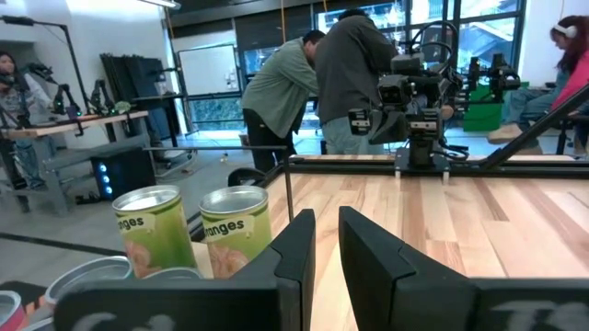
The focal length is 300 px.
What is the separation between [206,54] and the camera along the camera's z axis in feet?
16.12

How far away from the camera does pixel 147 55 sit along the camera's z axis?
15.337 ft

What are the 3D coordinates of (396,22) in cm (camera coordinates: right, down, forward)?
(134.5, -199.8, 403.4)

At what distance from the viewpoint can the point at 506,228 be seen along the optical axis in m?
0.46

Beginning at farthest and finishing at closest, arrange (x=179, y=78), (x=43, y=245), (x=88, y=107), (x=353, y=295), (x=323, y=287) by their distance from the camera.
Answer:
1. (x=179, y=78)
2. (x=88, y=107)
3. (x=43, y=245)
4. (x=323, y=287)
5. (x=353, y=295)

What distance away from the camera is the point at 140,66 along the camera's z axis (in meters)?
4.39

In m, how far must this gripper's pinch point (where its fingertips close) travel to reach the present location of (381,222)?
0.43

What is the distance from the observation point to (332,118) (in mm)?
1226

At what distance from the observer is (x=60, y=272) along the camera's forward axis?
2.03 meters

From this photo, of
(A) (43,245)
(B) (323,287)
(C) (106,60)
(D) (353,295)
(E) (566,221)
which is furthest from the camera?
(C) (106,60)

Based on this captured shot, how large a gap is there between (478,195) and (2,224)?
4.02 meters

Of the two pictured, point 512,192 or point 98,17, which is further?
point 98,17

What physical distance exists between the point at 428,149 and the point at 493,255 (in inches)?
13.74

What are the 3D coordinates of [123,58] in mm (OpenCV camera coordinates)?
(-2476, -1580, 4213)

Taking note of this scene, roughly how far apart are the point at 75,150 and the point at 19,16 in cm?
166.9

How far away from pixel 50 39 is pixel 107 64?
0.64m

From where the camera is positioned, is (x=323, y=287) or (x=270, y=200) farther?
(x=270, y=200)

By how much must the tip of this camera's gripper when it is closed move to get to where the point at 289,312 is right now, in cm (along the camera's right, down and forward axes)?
(-1.1, 0.1, -6.8)

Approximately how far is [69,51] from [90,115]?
1129 millimetres

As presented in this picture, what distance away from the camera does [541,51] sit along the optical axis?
3662mm

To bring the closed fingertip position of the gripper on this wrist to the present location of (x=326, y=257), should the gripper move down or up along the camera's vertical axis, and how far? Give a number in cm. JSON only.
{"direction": "down", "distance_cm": 10.8}

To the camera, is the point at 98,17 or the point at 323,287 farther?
the point at 98,17

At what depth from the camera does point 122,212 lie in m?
0.29

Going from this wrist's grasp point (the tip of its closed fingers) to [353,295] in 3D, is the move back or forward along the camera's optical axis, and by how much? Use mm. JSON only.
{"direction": "back", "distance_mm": 22}

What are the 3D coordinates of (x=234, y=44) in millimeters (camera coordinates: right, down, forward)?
(-1012, -1995, 4757)

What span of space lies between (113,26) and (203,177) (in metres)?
2.65

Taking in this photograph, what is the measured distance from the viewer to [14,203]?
11.170 ft
